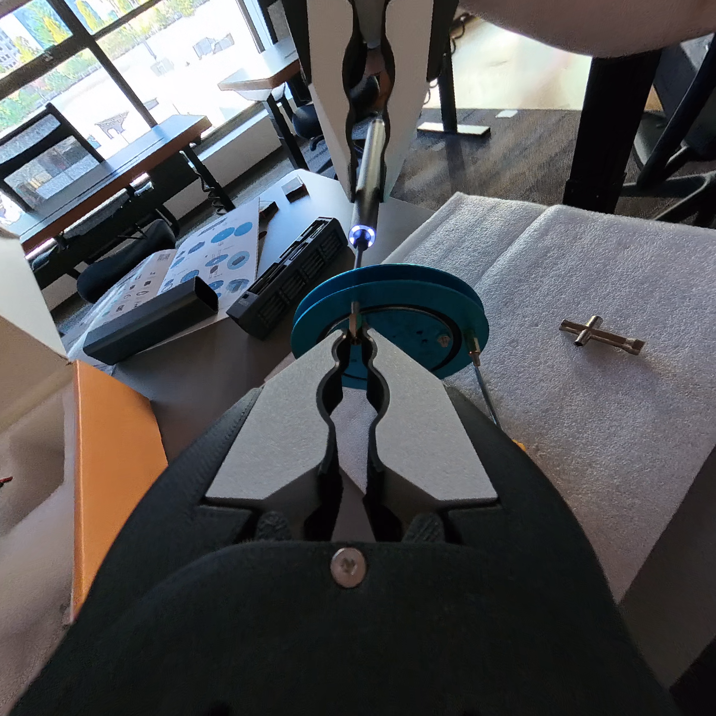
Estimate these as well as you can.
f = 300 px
Q: the spot at pixel (x=467, y=229) or the spot at pixel (x=330, y=79) nearer to camera
A: the spot at pixel (x=330, y=79)
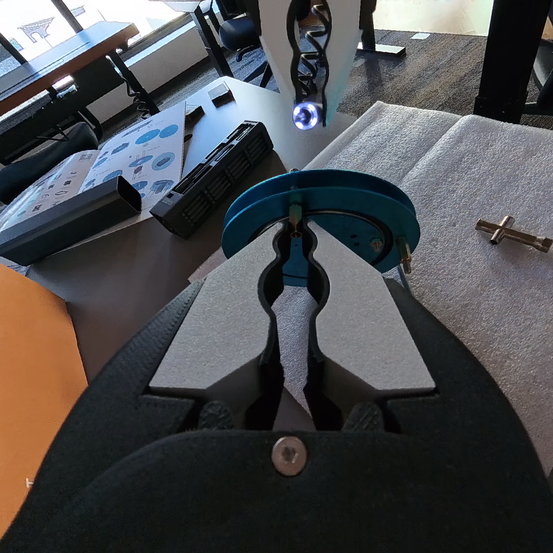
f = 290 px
Q: the spot at pixel (x=142, y=70) or the spot at pixel (x=273, y=135) nearer to camera
A: the spot at pixel (x=273, y=135)
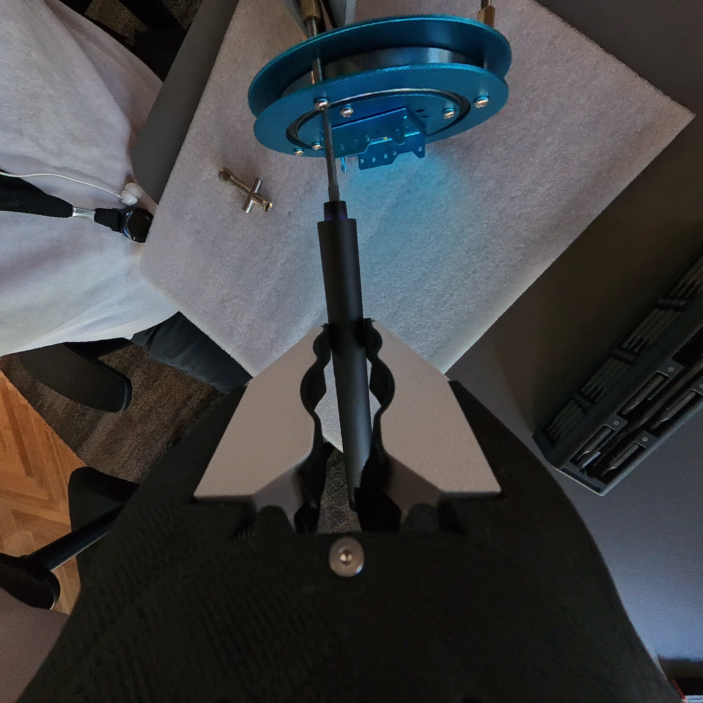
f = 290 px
Q: the spot at pixel (x=6, y=511) or the spot at pixel (x=410, y=246) nearer to camera
A: the spot at pixel (x=410, y=246)
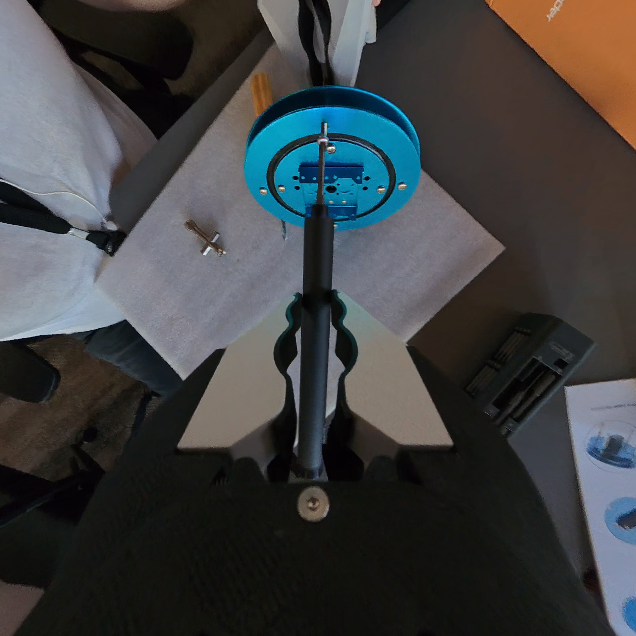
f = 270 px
Q: the spot at pixel (x=286, y=214) or the spot at pixel (x=158, y=549) nearer to camera
A: the spot at pixel (x=158, y=549)
